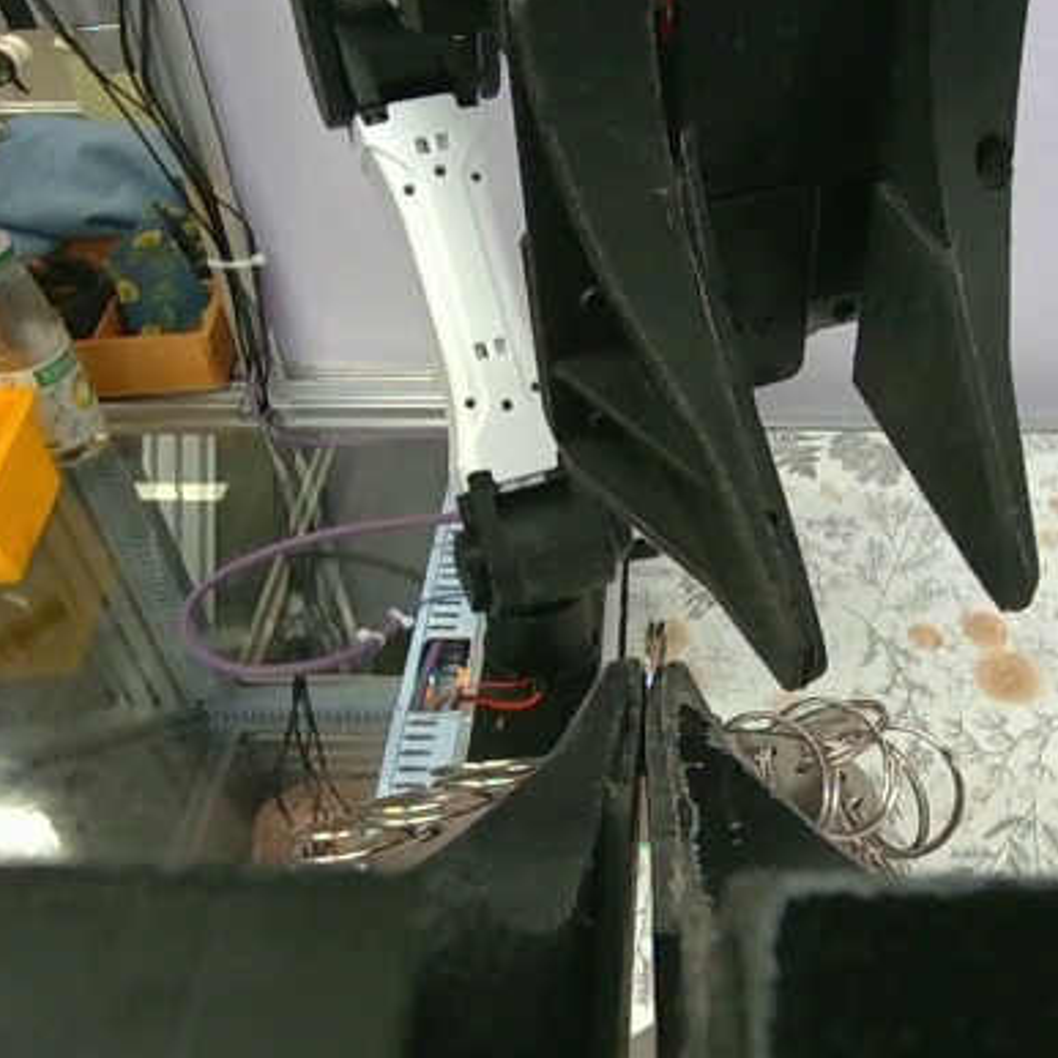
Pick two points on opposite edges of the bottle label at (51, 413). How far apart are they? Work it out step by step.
Real size: about 6.6 cm
Opposite edges: (30, 369), (70, 453)
Size in pixels = sqrt((70 - 30)^2 + (453 - 369)^2) = 93 px
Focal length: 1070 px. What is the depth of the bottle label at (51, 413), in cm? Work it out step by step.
Depth = focal length * real size / size in pixels = 1070 * 6.6 / 93 = 75.9 cm
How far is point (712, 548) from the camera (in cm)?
20.3
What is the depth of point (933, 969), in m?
0.032
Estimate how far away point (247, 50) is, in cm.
70.0
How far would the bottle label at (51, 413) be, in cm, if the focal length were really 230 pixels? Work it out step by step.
Depth = focal length * real size / size in pixels = 230 * 6.6 / 93 = 16.3 cm
